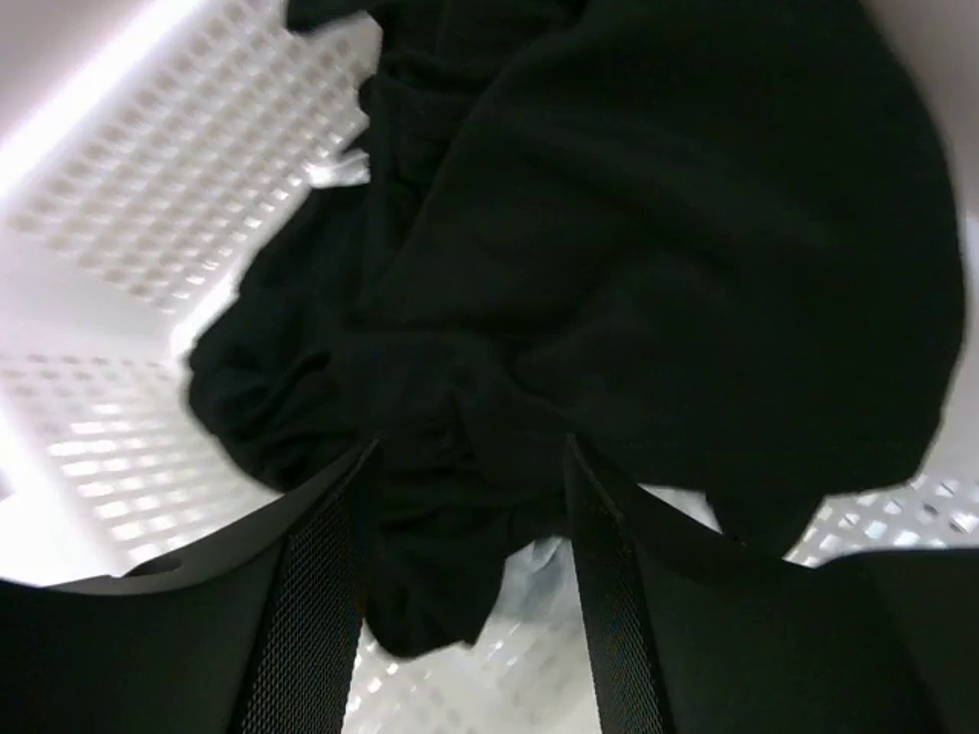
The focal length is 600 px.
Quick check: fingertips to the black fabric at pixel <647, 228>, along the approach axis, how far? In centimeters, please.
Looks like 6.4 cm.

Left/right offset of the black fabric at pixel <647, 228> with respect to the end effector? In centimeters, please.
5.1 cm right.

